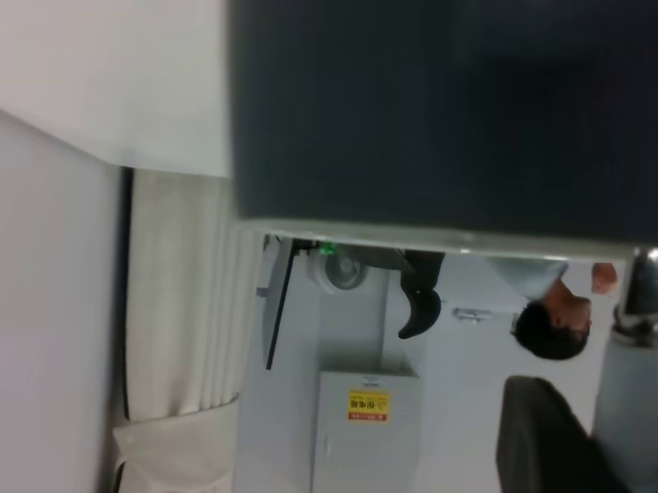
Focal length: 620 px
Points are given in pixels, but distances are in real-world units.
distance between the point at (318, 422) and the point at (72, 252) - 98.0 in
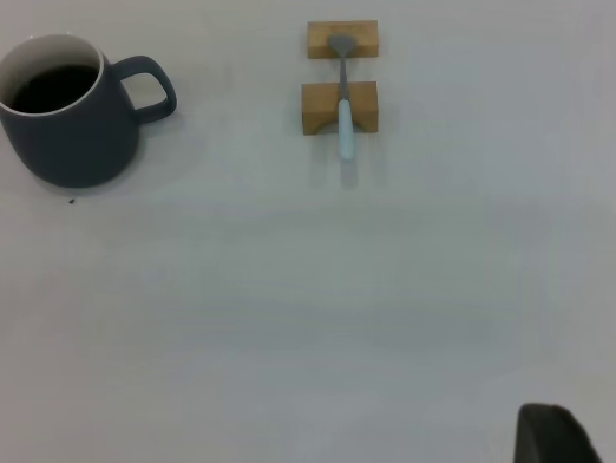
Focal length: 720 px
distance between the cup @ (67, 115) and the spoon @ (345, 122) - 7.9 in
